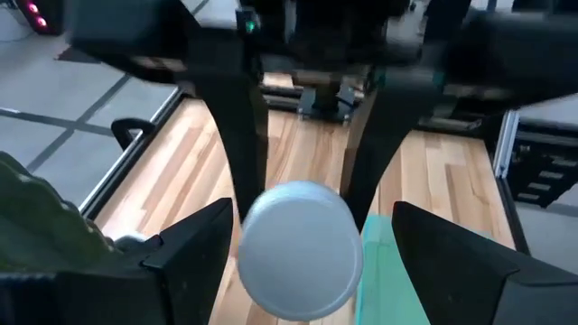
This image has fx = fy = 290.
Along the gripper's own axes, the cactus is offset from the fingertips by 183 millimeters to the left, 66 millimeters down and 79 millimeters forward.
